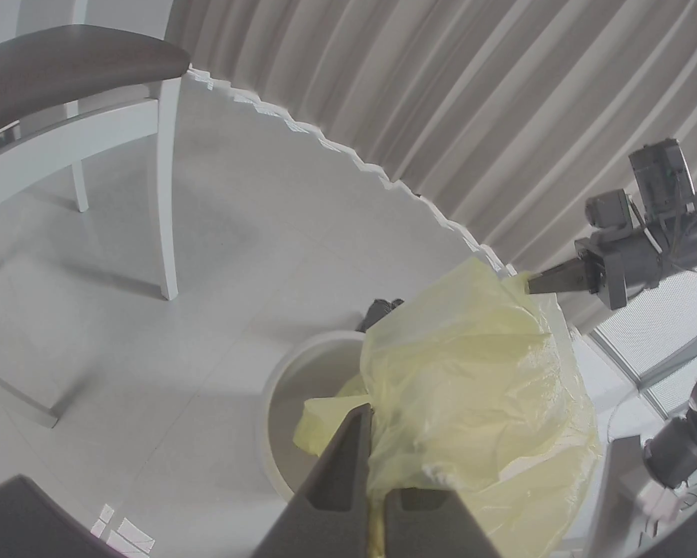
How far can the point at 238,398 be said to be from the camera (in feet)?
1.43

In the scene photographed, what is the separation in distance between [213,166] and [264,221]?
0.31 metres

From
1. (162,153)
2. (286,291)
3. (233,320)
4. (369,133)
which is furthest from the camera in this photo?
(369,133)

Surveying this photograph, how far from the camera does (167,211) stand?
1.112 ft

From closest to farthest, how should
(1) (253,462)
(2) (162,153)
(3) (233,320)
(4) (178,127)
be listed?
(2) (162,153) < (1) (253,462) < (3) (233,320) < (4) (178,127)

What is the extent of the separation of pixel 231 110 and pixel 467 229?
4.539ft

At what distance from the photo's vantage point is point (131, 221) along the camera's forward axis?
1.735 feet

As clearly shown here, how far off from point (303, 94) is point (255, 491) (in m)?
1.51

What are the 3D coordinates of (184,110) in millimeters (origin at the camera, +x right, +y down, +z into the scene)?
(-753, -750, 927)

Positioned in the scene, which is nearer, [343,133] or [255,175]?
[255,175]

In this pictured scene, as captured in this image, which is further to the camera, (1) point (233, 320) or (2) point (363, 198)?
(2) point (363, 198)

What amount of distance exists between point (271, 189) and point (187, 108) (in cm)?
69.4

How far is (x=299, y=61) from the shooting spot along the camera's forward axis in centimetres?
108.5

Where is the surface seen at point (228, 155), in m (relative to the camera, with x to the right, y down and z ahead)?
(-0.449, -0.455, 0.860)

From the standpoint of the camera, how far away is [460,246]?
48.23 inches

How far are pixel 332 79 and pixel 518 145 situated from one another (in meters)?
0.95

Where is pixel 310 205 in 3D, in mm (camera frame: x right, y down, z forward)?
(-133, -255, 884)

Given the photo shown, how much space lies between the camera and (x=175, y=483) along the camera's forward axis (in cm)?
30.0

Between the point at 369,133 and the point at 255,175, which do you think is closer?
the point at 255,175

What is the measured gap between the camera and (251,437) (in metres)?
0.40

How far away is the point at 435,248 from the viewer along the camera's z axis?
109.5 cm

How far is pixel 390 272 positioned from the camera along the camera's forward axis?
33.43 inches

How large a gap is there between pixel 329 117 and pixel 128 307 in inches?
48.07
